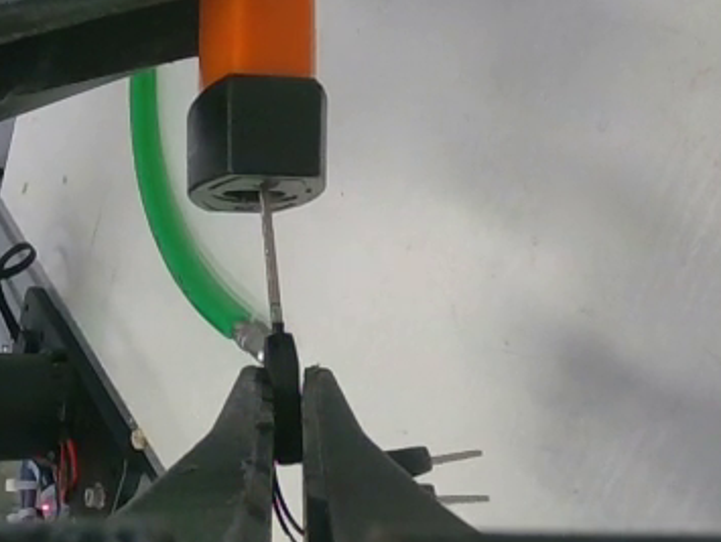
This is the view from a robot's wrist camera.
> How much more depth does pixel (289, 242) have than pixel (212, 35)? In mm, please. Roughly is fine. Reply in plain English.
Pixel (289, 242) sits 171 mm further back.
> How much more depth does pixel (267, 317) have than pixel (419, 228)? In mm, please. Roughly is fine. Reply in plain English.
Pixel (267, 317) sits 58 mm further back.
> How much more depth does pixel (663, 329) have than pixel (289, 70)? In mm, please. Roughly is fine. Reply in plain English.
Pixel (663, 329) sits 58 mm further back.
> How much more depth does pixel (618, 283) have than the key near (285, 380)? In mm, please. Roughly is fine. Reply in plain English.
Pixel (618, 283) sits 62 mm further back.
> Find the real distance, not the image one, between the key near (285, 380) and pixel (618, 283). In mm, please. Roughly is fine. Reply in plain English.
Straight line: 98 mm.
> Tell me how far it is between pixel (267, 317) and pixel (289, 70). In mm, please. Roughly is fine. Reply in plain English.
The distance is about 187 mm.
